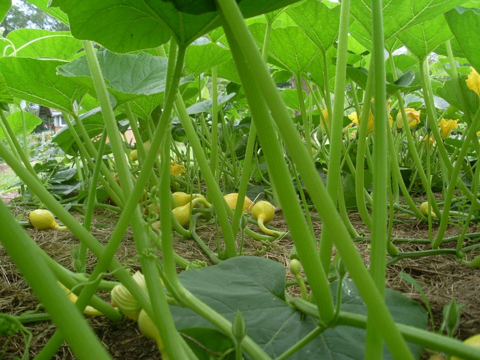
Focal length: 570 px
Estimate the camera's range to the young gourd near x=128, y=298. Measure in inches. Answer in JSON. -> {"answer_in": 29.0}
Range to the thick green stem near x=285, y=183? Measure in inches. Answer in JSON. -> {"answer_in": 22.2}
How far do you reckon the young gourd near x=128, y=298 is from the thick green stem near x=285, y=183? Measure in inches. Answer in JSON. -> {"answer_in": 11.7}
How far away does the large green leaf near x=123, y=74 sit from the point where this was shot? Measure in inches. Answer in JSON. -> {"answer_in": 36.6}
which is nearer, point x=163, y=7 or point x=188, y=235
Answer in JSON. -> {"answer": "point x=163, y=7"}
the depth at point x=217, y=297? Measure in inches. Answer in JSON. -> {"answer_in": 28.1}
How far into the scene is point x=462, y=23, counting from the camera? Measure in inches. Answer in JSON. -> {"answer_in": 33.4}
